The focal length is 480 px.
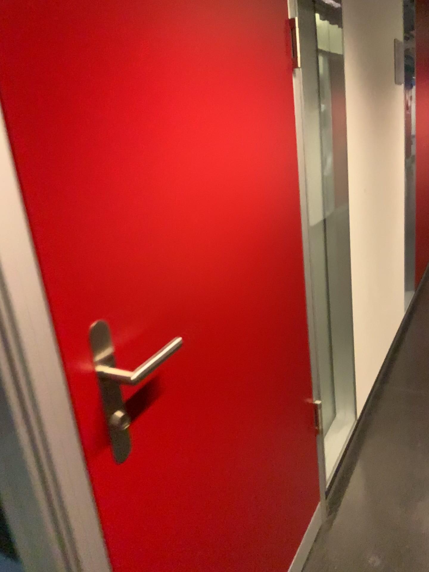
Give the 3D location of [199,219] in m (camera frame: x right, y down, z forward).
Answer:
(-0.03, -0.12, 0.92)

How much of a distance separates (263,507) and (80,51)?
1.15m

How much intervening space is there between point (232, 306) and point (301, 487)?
0.81m

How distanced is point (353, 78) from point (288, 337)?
116 centimetres

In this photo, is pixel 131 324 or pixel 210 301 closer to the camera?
pixel 131 324

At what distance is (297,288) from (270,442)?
448 mm

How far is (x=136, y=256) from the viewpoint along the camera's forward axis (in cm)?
76

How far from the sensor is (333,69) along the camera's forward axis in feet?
5.70

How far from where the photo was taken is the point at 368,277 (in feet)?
7.83

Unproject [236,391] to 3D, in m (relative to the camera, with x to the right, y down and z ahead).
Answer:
(0.05, 0.26, 1.10)

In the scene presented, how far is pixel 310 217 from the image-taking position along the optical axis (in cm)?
181

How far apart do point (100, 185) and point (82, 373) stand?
0.27 metres

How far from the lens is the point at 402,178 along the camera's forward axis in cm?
277

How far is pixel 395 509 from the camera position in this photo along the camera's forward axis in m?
1.73

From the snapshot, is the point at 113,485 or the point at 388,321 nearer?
the point at 113,485

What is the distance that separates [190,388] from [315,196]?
3.73ft

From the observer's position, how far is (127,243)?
2.41 feet

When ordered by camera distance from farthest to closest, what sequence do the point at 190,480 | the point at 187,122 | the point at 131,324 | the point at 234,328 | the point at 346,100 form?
1. the point at 346,100
2. the point at 234,328
3. the point at 190,480
4. the point at 187,122
5. the point at 131,324

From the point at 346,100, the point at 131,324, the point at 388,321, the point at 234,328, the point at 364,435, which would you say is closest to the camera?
the point at 131,324

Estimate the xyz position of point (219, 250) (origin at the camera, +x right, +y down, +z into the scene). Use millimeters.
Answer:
(11, -61, 995)

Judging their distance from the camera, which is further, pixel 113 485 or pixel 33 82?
pixel 113 485

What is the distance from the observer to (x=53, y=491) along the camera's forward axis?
0.63m

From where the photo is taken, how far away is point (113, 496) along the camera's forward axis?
2.42 ft
